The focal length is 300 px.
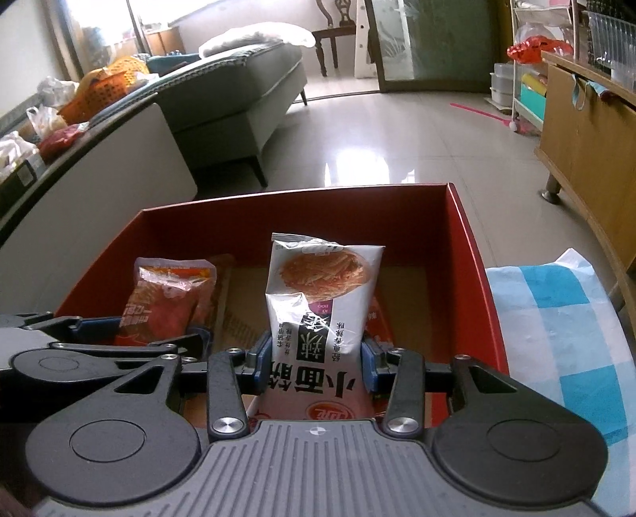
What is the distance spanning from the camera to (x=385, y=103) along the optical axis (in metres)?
1.27

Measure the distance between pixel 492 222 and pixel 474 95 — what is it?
1.14 metres

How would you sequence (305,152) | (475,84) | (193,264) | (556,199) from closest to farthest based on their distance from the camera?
(193,264)
(556,199)
(305,152)
(475,84)

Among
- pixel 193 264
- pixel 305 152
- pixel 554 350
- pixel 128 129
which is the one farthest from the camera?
pixel 305 152

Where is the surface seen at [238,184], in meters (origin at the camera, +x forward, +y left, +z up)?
(0.909, 0.258, 0.274)

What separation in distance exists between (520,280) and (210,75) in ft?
2.47

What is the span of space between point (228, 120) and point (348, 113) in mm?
756

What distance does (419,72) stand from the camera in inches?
51.92

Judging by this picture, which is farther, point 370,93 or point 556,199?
point 370,93

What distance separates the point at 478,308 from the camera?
0.12 meters

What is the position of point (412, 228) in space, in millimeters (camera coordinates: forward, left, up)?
(208, -69, 30)

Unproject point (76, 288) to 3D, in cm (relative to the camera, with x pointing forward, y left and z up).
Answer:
(18.1, 19.5, -1.5)

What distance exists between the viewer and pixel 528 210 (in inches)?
23.45

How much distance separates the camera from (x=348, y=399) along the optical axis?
11.5 cm

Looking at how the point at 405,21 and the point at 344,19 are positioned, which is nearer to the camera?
the point at 405,21

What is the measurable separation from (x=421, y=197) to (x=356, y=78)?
204.1 cm

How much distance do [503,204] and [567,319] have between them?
593 millimetres

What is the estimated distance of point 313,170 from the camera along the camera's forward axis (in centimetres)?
90.8

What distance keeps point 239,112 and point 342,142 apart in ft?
1.48

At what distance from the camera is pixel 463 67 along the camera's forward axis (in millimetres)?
1217

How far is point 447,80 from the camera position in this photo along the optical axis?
1280 mm

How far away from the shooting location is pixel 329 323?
128 mm

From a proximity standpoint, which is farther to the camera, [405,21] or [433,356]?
[405,21]
